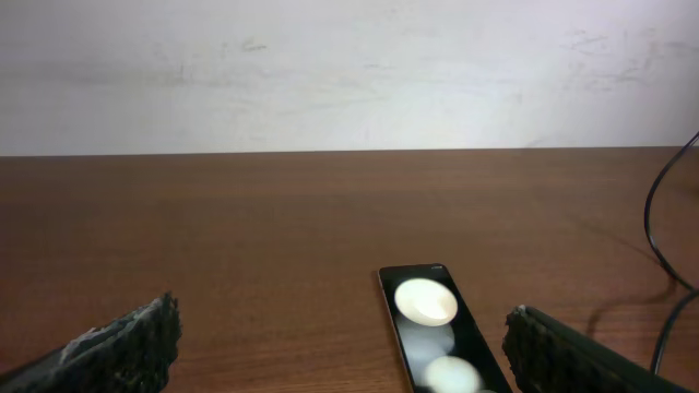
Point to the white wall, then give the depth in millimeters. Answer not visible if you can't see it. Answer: <350, 66>, 560 millimetres
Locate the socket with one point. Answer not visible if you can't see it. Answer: not visible
